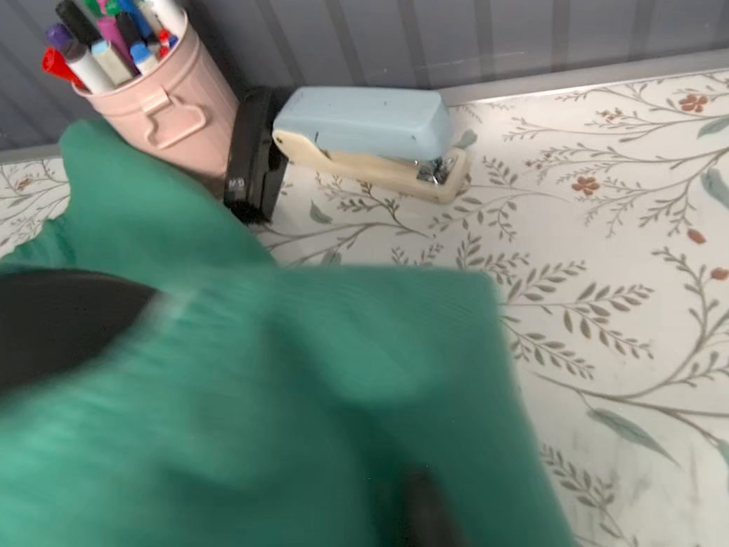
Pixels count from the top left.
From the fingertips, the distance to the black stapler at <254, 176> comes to 0.28 metres.
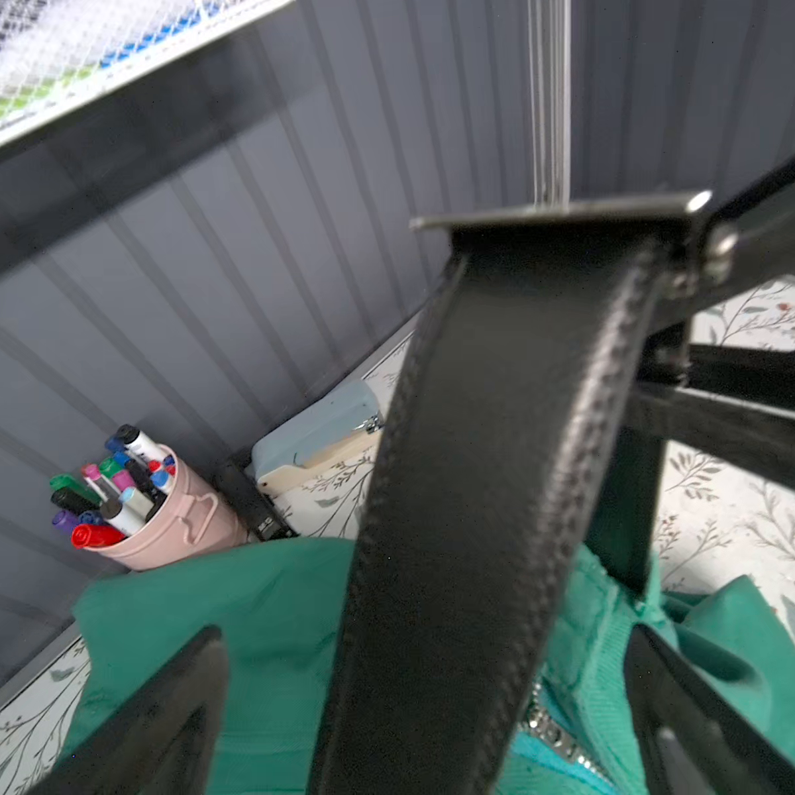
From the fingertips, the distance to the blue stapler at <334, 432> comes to 0.37 metres.
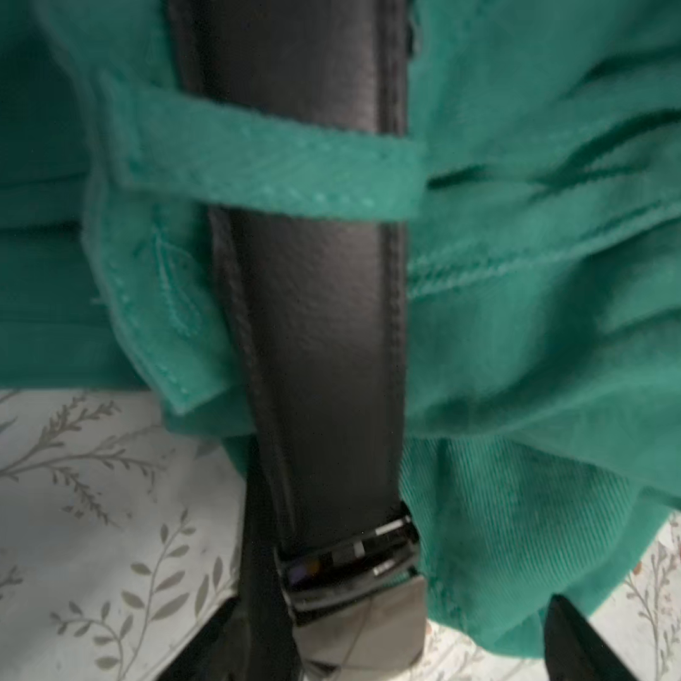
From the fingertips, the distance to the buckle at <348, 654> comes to 0.04 metres.
